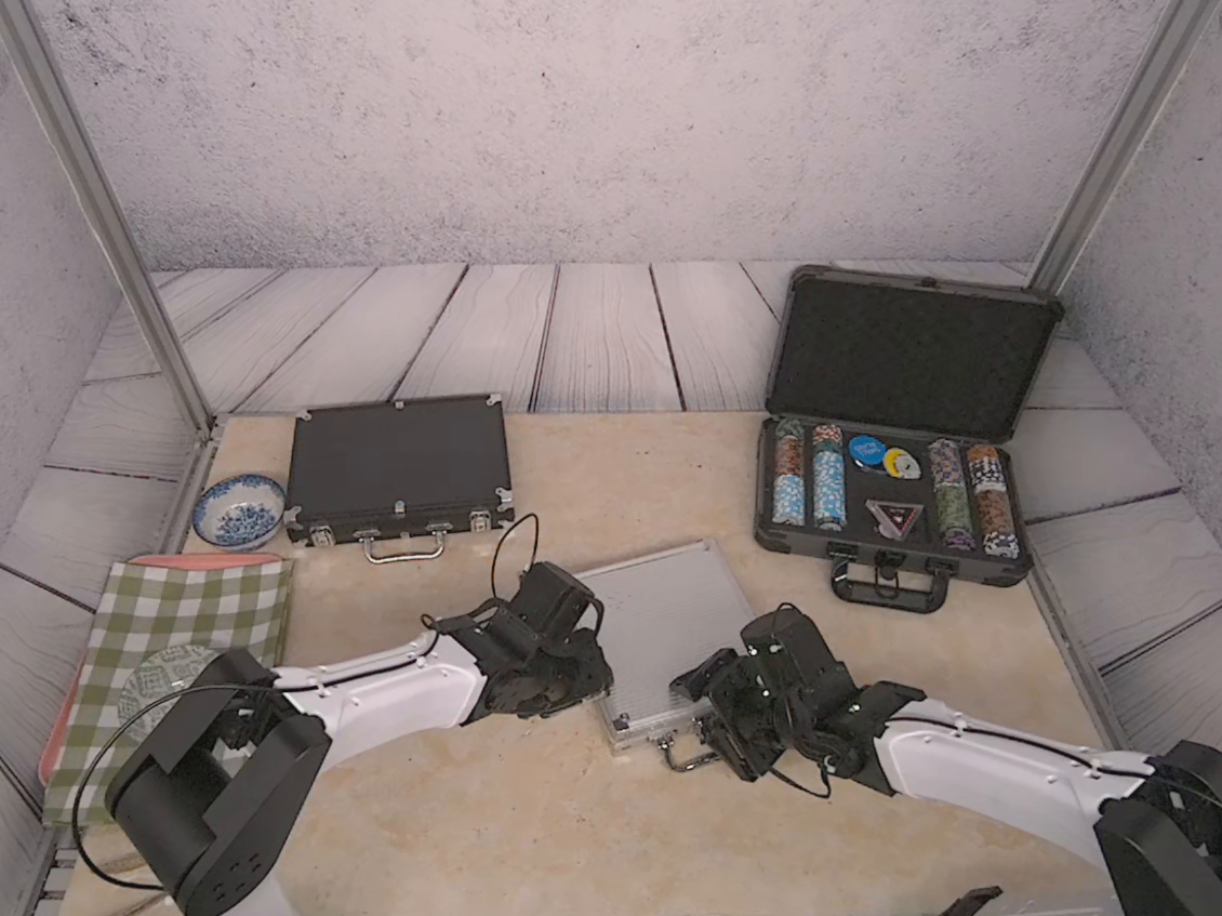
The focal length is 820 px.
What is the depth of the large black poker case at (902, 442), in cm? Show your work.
Actual span ~ 42.6 cm
Edges: (879, 609), (926, 275)
Span in the image = sqrt((926 - 879)**2 + (609 - 275)**2) = 337 px
Depth = focal length * actual span / span in the image = 820 * 42.6 / 337 = 103.7 cm
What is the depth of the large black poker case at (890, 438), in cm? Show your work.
Actual span ~ 34.2 cm
Edges: (762, 420), (1018, 456)
Span in the image = sqrt((1018 - 762)**2 + (456 - 420)**2) = 259 px
Depth = focal length * actual span / span in the image = 820 * 34.2 / 259 = 108.3 cm
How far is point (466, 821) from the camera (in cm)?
85.7
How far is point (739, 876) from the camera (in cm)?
82.0
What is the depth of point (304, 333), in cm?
115.5
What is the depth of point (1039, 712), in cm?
92.5
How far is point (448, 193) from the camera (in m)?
1.003
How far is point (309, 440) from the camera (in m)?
1.141
